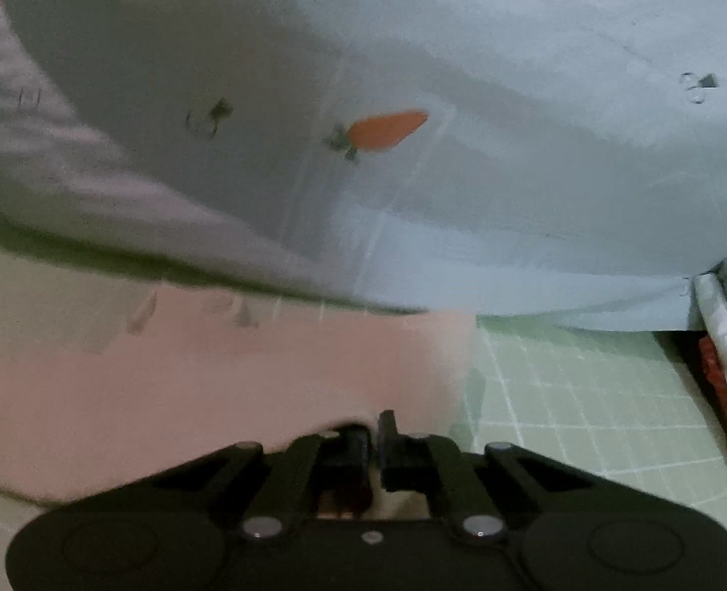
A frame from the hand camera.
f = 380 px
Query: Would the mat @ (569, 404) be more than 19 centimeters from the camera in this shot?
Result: Yep.
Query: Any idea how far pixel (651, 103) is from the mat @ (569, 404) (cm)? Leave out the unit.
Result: 26.2
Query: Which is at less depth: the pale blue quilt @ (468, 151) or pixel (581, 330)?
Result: pale blue quilt @ (468, 151)
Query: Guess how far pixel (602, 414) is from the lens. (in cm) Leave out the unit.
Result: 27.3
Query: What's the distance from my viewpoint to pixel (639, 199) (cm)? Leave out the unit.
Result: 26.7
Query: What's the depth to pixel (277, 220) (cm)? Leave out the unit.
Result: 28.9
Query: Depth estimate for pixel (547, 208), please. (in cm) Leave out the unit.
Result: 28.3
